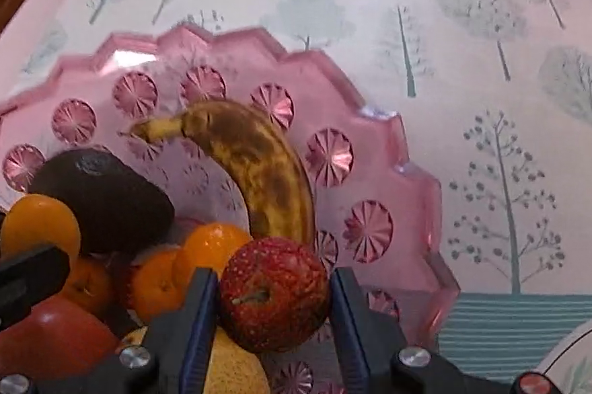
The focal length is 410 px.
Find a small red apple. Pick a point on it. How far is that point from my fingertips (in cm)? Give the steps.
Where the fingertips would meet: pixel (276, 285), depth ~ 12.9 cm
Small red apple: pixel (275, 294), depth ~ 10.3 cm
Ahead = object depth - fingertip depth = 10.3 - 12.9 = -2.6 cm
Right of the fingertips ~ 0.0 cm
Down from the fingertips ~ -0.5 cm
Distance = sqrt(ahead**2 + right**2 + down**2) = sqrt((-2.6)**2 + 0.0**2 + (-0.5)**2) = 2.6 cm
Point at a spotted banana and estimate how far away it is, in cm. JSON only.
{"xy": [265, 167], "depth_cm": 19.4}
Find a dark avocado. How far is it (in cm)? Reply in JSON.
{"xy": [110, 200], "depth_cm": 19.8}
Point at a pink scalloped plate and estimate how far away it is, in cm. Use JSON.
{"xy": [399, 180], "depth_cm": 17.5}
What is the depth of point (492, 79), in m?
0.274
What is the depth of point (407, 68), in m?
0.284
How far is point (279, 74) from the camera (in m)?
0.215
